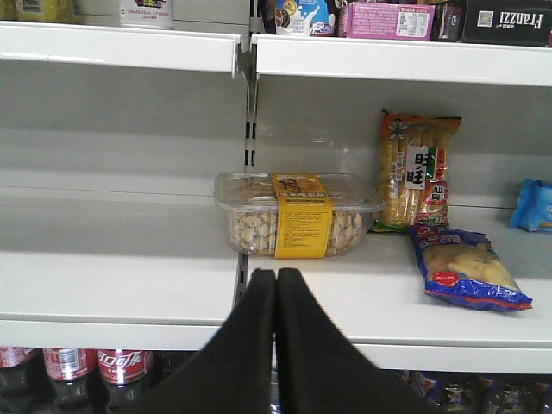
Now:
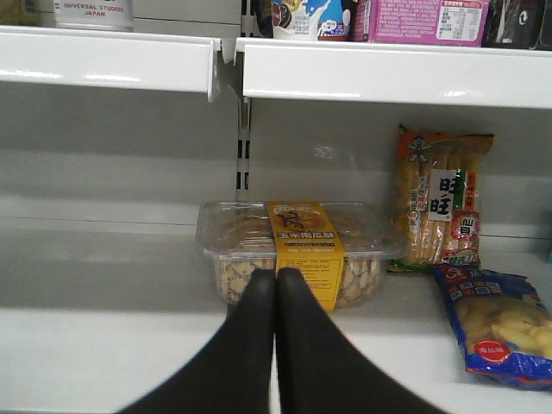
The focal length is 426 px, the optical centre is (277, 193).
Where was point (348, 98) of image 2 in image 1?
[327, 75]
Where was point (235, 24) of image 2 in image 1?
[245, 25]
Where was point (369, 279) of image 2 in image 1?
[353, 232]
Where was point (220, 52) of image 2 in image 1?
[239, 44]
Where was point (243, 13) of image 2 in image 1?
[251, 15]
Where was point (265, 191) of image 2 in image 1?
[268, 167]
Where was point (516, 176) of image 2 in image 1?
[482, 153]
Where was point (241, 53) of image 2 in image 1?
[255, 45]
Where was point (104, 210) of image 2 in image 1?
[132, 183]
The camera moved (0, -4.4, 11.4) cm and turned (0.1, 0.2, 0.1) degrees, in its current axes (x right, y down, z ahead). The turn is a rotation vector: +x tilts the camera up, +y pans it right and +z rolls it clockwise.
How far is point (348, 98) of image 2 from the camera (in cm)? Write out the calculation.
In image 1: (327, 75)
Lens distortion: small
Without the rotation = (327, 75) rotated by (-0.1, -0.2, -0.1) degrees = (325, 76)
Disparity in x = 325 - 348 = -23 px
Pixels from centre = 325 - 277 = 48 px
Depth = (focal length * move right - pixels from centre * move ahead) / disparity = (426 * 0 - 48 * 11.4) / (-23) = (0 - 547.2) / (-23) = -547.2 / (-23) = 23.8 cm
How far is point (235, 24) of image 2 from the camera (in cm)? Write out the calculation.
In image 1: (245, 25)
Lens distortion: small
Without the rotation = (245, 25) rotated by (-0.1, -0.2, -0.1) degrees = (243, 26)
Disparity in x = 243 - 235 = 8 px, too small to triangulate
Depth: about 57.3 cm
